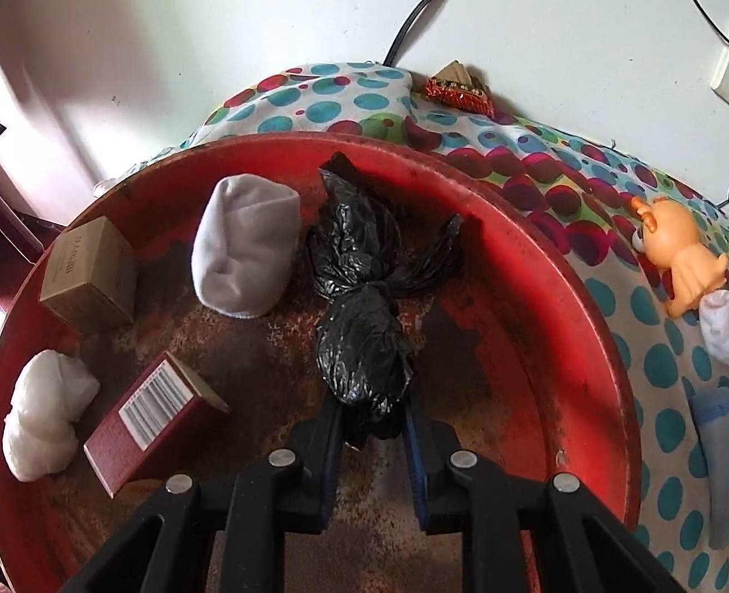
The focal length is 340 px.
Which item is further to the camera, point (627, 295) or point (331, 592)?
point (627, 295)

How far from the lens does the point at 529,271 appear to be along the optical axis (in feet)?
0.45

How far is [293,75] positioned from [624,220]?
0.965ft

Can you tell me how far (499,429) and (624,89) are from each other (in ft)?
0.99

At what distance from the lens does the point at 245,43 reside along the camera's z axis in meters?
0.28

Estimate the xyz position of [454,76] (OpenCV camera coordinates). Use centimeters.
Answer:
(7.9, -19.6, 24.9)

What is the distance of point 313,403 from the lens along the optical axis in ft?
0.46

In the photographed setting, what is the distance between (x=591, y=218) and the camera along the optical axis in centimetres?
18.2

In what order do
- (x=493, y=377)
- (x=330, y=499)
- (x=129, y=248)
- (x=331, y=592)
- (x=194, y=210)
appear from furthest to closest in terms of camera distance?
1. (x=194, y=210)
2. (x=129, y=248)
3. (x=493, y=377)
4. (x=331, y=592)
5. (x=330, y=499)

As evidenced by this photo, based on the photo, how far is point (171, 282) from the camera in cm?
17.3

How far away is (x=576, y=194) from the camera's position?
0.635ft

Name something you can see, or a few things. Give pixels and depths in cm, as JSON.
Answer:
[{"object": "red basin", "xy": [571, 319], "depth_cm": 12.1}, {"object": "white sock", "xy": [248, 261], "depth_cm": 13.2}, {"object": "knotted black bag", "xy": [364, 319], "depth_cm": 10.7}]

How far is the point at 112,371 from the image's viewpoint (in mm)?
146

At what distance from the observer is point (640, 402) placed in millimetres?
130

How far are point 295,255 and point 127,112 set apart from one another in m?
0.52

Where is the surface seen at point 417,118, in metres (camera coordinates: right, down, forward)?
(0.041, -0.142, 0.243)

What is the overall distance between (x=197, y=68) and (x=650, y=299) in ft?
1.64

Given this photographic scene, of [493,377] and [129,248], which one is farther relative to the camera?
[129,248]
